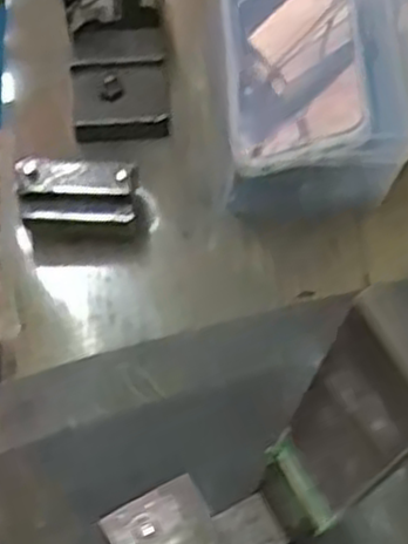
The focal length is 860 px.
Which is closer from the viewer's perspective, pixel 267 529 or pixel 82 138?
pixel 267 529

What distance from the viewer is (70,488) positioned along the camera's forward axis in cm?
47.3

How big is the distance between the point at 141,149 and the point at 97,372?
16.3 centimetres

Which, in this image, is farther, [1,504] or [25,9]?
[25,9]

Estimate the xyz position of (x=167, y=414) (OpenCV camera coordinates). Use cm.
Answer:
(-2.2, 8.3, 49.7)

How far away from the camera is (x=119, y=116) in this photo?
0.58 metres

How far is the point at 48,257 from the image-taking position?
55.7cm

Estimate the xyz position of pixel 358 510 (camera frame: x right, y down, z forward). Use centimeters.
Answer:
(8.6, 13.3, 47.4)

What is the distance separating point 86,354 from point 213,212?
0.411 ft

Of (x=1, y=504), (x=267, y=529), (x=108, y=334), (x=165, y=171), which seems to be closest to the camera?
(x=267, y=529)

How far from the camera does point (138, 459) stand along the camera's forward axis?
479 millimetres

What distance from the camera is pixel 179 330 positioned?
531mm

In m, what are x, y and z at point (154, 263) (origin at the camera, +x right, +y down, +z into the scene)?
(-0.032, -0.005, 0.559)

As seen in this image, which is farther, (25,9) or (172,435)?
(25,9)

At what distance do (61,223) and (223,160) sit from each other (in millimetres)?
117

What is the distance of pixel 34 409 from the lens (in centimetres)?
50.4

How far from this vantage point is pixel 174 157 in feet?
1.93

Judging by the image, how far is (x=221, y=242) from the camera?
56.6 cm

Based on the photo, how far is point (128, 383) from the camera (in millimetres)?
508

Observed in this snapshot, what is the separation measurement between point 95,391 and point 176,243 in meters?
0.11

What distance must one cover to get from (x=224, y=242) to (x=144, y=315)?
0.08 meters

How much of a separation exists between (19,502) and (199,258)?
0.632 ft

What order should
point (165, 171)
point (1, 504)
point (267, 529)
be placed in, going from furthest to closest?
point (165, 171)
point (1, 504)
point (267, 529)
